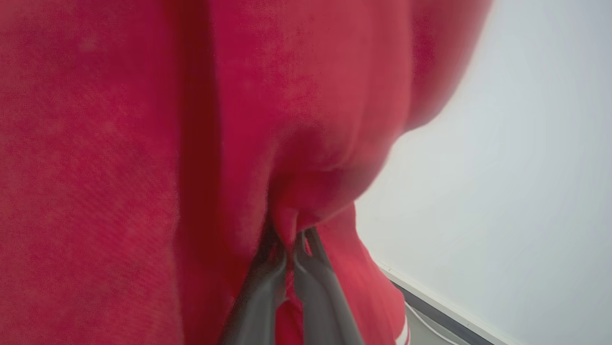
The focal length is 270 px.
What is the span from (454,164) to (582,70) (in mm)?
197

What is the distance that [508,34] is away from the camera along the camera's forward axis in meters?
0.424

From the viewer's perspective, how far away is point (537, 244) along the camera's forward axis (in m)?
0.454

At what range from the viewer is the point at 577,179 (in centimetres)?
40.2

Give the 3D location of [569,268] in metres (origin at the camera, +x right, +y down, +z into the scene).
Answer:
(0.414, 0.149, 0.428)

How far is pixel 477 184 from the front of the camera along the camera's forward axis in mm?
488

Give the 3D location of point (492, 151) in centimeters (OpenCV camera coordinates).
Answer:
(30.8, -3.5, 47.6)

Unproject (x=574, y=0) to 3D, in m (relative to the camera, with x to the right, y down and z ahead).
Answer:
(0.335, -0.214, 0.361)

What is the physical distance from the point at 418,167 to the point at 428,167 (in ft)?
0.053

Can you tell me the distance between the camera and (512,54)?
428 millimetres

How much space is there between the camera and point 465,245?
1.658 ft

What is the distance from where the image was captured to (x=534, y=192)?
44.6 cm

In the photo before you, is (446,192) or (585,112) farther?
(446,192)

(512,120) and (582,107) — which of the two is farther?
(512,120)

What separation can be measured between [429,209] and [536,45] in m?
0.285

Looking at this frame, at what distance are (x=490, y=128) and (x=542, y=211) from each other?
153mm

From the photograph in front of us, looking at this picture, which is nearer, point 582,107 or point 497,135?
point 582,107

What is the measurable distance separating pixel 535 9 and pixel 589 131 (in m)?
0.180

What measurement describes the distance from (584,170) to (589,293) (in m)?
0.196

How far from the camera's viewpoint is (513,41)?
0.421m

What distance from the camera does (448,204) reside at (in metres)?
0.504
